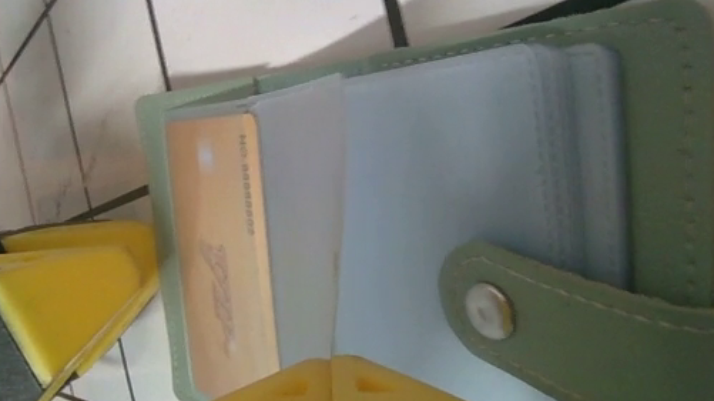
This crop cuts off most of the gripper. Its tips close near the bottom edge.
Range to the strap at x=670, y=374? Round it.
Roughly 7 centimeters
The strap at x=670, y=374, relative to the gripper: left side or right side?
Right
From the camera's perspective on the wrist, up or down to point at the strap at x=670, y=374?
Up
